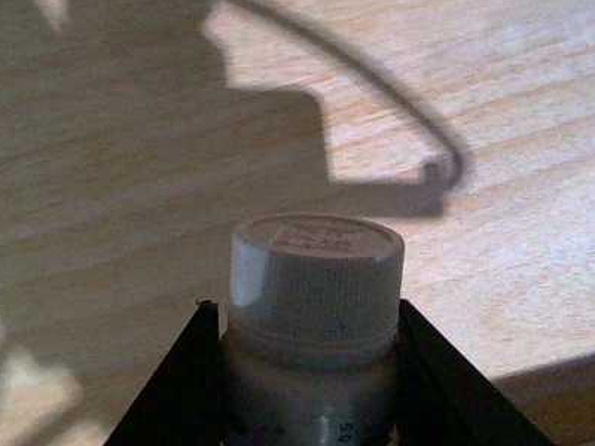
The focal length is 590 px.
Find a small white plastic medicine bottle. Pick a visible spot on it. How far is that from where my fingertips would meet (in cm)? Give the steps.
Where the fingertips would meet: at (299, 325), depth: about 10.0 cm
Small white plastic medicine bottle: at (314, 278), depth: about 8.1 cm
Forward = object depth - fingertip depth = 8.1 - 10.0 = -1.9 cm
Right of the fingertips: about 0.1 cm
Down from the fingertips: about -1.1 cm
Total distance = sqrt(forward^2 + right^2 + down^2) = sqrt((-1.9)^2 + 0.1^2 + (-1.1)^2) = 2.2 cm
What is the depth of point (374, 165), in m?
0.204
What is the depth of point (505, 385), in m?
0.201
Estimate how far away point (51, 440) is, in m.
0.210
